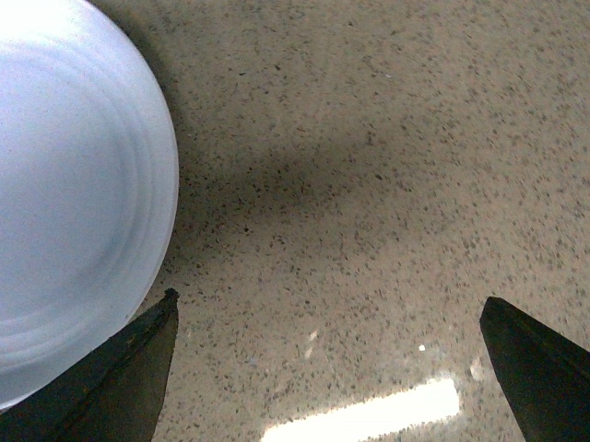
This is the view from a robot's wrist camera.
In this picture, the light blue plate at pixel (74, 193) is left of the gripper or right?
a. right
b. left
b
Would moving the gripper 6 cm in its pointing direction leave it still before the light blue plate at pixel (74, 193)?
a. Yes
b. No
a
